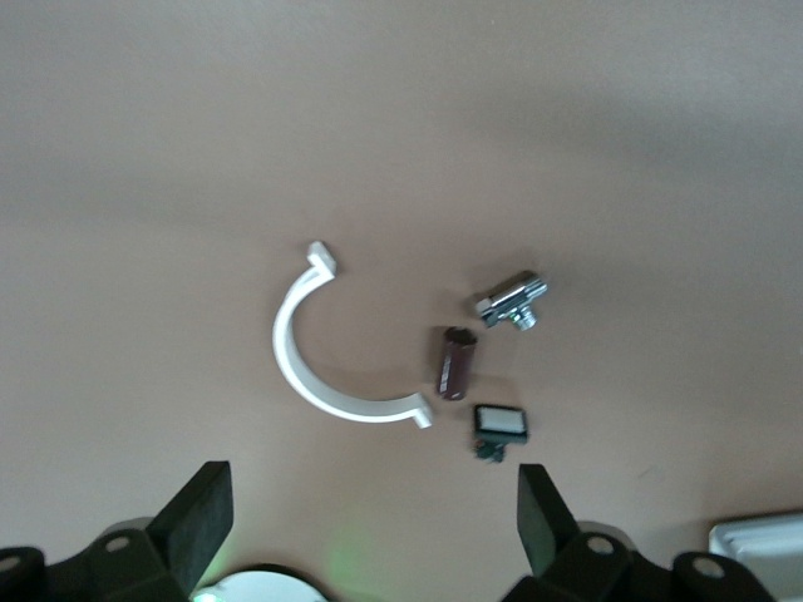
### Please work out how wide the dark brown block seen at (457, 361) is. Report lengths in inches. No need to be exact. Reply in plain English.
For the dark brown block seen at (457, 361), the width is 1 in.

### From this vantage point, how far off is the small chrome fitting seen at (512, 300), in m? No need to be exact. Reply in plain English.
The small chrome fitting seen at (512, 300) sits 0.40 m from the camera.

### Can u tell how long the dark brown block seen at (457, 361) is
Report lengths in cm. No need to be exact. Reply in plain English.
In the real world, the longest dimension of the dark brown block seen at (457, 361) is about 7 cm.

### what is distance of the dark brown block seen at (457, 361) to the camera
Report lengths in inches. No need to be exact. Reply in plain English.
Relative to the camera, the dark brown block seen at (457, 361) sits at a depth of 16 in.

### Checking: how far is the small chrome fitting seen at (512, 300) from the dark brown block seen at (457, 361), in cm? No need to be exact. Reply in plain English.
The actual distance between the small chrome fitting seen at (512, 300) and the dark brown block seen at (457, 361) is close to 7 cm.

